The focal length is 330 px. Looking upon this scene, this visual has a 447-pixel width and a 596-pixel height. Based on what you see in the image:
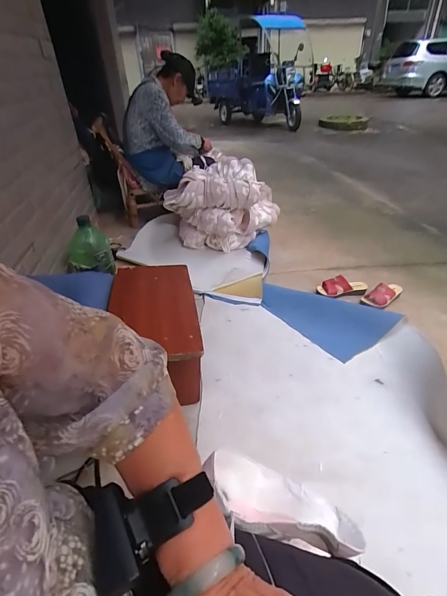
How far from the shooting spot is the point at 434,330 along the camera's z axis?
127.1cm

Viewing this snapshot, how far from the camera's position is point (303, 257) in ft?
5.426

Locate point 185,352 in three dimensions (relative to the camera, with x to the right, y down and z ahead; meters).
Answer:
(-0.090, 0.130, 0.789)

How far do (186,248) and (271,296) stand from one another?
1.910 ft

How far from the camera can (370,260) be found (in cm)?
164.5

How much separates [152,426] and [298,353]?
920mm

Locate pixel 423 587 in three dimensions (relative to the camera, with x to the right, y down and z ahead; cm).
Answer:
(38.2, 55.2, 63.3)

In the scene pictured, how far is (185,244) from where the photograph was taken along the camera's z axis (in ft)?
5.810

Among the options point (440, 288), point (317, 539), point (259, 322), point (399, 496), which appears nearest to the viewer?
point (317, 539)

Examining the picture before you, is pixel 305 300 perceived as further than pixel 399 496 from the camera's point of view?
Yes

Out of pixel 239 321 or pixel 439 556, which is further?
pixel 239 321

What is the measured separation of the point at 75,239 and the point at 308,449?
1075 millimetres

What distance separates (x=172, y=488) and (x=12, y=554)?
11.3 centimetres

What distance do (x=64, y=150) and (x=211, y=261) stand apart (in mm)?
786

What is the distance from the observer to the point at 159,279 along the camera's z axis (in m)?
1.064

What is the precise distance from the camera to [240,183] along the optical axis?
1548 mm

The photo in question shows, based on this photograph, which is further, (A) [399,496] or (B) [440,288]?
(B) [440,288]

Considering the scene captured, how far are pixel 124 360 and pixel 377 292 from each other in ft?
4.182

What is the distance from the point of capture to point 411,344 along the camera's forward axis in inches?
42.63

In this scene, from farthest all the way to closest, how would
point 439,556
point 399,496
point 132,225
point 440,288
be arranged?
point 132,225, point 440,288, point 399,496, point 439,556

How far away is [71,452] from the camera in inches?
10.73

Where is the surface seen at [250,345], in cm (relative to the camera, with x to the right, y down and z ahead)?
(9.8, 17.1, 120.8)

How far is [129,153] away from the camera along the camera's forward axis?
1.860 metres
